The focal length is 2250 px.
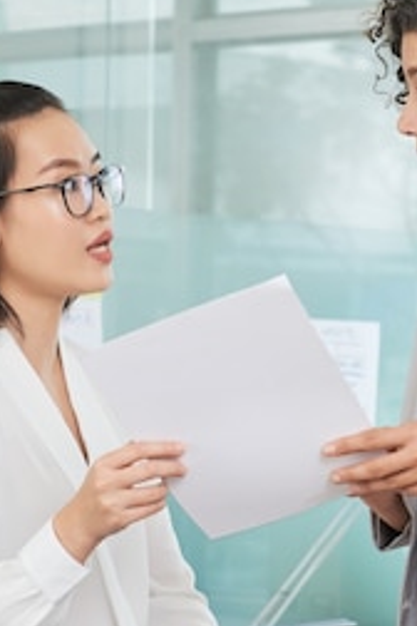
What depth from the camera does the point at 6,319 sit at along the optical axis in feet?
8.32

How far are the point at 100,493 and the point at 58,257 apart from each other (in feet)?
1.48

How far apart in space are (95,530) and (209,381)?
19cm

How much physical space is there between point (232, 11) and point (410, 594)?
10.3 ft

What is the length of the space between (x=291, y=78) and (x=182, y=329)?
11.4 ft

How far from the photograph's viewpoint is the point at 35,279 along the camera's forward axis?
8.44 feet

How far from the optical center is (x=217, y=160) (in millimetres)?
5304

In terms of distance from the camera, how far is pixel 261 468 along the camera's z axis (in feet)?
7.43

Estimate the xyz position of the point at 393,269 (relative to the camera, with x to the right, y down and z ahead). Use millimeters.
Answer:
(488, -115, 5931)

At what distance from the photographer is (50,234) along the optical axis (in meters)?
2.57

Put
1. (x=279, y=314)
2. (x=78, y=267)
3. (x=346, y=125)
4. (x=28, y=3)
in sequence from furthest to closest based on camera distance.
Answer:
(x=346, y=125)
(x=28, y=3)
(x=78, y=267)
(x=279, y=314)

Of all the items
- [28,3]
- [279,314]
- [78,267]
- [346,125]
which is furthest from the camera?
[346,125]

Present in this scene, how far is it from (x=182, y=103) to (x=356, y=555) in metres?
1.27

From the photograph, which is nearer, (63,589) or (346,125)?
(63,589)

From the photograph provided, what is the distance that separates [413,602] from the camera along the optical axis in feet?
7.79

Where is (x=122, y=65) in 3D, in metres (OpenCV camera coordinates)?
(-0.19, -0.54, 4.99)

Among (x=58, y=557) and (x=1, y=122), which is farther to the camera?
(x=1, y=122)

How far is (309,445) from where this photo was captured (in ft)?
7.40

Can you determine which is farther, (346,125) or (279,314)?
(346,125)

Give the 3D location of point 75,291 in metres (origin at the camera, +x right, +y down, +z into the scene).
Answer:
(-0.15, -0.02, 2.61)

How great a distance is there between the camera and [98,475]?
2195 mm

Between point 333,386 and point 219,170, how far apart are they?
10.3 feet

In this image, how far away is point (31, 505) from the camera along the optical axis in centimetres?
242
